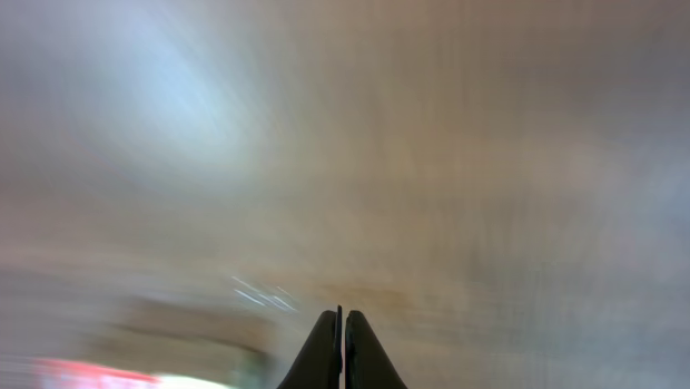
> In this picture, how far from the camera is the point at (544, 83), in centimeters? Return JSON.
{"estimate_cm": 14.4}
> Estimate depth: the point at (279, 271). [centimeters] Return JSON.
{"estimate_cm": 17.6}
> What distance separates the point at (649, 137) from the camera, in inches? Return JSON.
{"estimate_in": 5.6}
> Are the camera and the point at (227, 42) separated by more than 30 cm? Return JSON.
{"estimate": false}
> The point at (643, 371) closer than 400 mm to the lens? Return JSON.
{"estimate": true}
